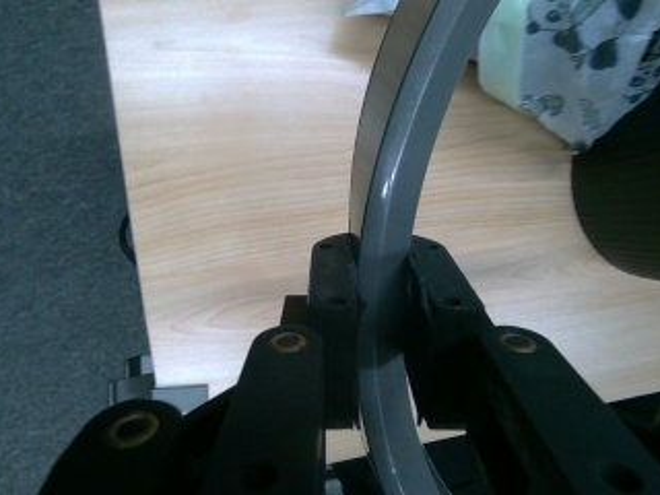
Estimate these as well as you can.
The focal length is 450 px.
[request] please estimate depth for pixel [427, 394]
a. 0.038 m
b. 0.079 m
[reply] b
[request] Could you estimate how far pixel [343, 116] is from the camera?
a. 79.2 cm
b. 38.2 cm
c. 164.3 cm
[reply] b
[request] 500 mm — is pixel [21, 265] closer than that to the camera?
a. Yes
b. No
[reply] b
